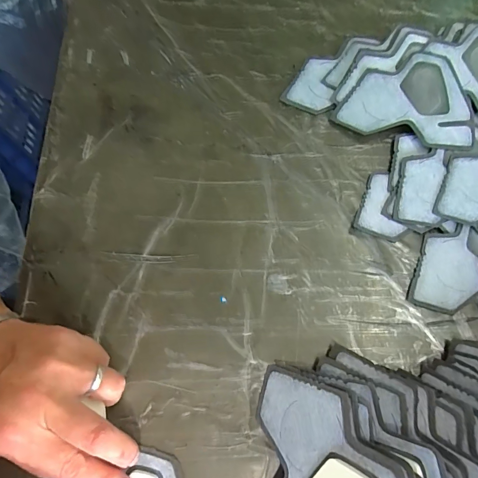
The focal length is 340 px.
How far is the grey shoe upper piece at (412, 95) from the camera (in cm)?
32.7
